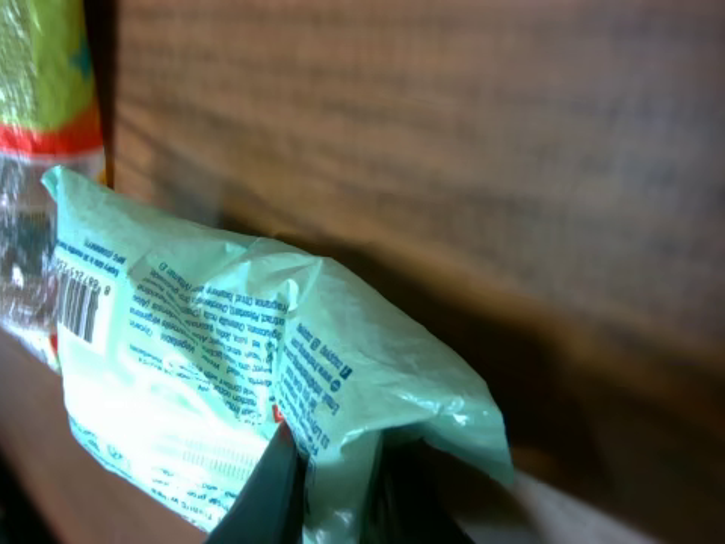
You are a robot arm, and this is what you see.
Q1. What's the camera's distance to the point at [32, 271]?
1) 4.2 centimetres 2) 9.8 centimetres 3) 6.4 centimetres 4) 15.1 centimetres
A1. 4

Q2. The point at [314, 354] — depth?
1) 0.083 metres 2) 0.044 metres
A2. 1

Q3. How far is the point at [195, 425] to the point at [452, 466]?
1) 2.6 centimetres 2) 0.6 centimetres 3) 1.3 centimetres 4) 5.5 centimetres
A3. 4

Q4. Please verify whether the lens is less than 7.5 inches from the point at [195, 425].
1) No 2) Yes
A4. 2

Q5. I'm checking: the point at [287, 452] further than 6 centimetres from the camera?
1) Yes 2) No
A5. 1

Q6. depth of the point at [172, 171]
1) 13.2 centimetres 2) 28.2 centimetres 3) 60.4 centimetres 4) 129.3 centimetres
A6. 1

